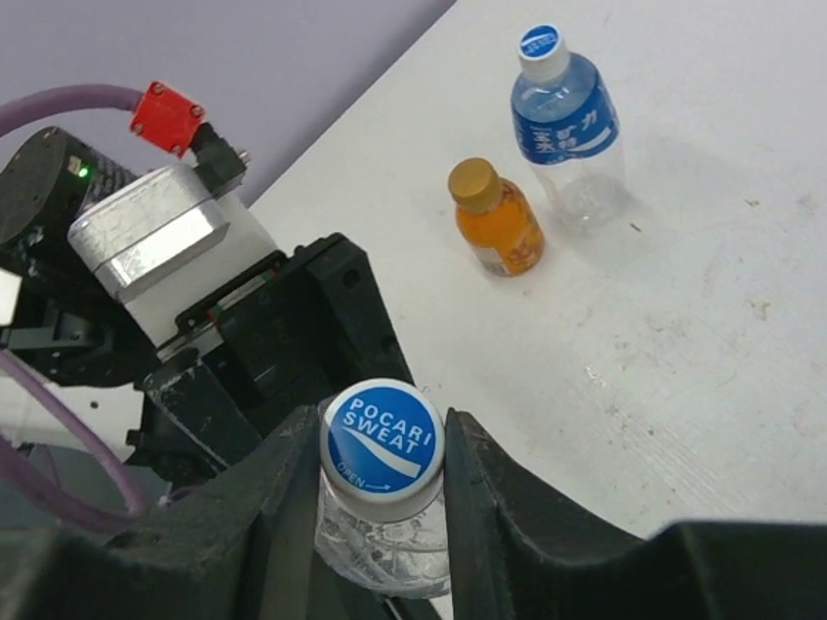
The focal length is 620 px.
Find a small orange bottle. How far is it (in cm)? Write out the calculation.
Pixel: (496, 221)
Edges: (462, 233), (525, 199)
Apparent span = √((525 − 462)² + (233 − 199)²) = 72 px
True span ≈ 6.0 cm
Distance = focal length × true span ÷ apparent span = 620 × 6.0 ÷ 72 = 51.7 cm
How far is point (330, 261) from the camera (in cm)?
23.6
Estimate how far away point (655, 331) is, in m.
0.508
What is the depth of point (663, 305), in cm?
51.3
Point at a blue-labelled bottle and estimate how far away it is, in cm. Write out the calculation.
Pixel: (563, 113)
Edges: (519, 145), (613, 107)
Apparent span = √((613 − 519)² + (145 − 107)²) = 101 px
True span ≈ 7.2 cm
Distance = focal length × true span ÷ apparent span = 620 × 7.2 ÷ 101 = 44.2 cm
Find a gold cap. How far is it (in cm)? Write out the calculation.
Pixel: (475, 186)
Edges: (462, 161), (486, 208)
Apparent span = √((486 − 462)² + (208 − 161)²) = 53 px
True span ≈ 4.4 cm
Distance = focal length × true span ÷ apparent span = 620 × 4.4 ÷ 53 = 51.5 cm
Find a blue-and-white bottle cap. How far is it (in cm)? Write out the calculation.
Pixel: (382, 426)
Edges: (382, 379), (382, 520)
Apparent span = 520 − 379 = 141 px
True span ≈ 3.2 cm
Distance = focal length × true span ÷ apparent span = 620 × 3.2 ÷ 141 = 14.1 cm
